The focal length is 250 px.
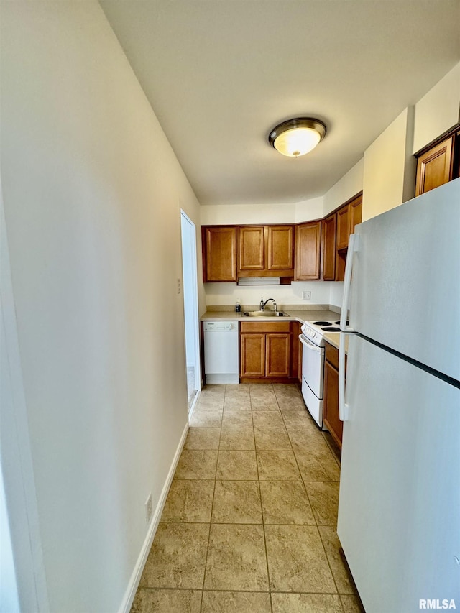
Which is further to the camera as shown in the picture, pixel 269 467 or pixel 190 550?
pixel 269 467

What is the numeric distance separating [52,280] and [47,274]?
0.08 feet

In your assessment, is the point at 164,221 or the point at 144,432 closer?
the point at 144,432

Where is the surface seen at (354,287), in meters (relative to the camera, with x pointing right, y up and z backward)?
(0.57, 0.09, -1.12)

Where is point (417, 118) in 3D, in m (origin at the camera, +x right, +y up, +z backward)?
(1.14, 1.14, -1.50)

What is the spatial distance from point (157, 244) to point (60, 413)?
3.52 ft

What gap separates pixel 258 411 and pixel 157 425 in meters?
1.46

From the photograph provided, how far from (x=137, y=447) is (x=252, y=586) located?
0.83 meters

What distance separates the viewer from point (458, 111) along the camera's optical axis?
1247mm

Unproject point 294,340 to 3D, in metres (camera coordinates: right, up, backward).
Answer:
(0.85, -0.45, -3.23)

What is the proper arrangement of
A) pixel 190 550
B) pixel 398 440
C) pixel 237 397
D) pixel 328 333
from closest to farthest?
pixel 398 440
pixel 190 550
pixel 328 333
pixel 237 397

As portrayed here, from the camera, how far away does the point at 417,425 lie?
28.4 inches

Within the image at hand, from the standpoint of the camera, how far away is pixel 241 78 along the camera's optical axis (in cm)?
127

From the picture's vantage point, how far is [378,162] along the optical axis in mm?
1844

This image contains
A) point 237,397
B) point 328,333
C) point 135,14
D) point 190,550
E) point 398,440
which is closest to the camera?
point 398,440

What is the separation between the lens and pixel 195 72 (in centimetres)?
123

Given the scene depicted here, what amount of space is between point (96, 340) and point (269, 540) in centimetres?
144

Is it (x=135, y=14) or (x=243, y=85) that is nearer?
(x=135, y=14)

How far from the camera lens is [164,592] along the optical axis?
112 cm

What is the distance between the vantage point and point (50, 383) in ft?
2.10

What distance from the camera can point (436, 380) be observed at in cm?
66

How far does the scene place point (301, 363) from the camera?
10.1ft

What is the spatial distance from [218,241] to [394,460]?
122 inches
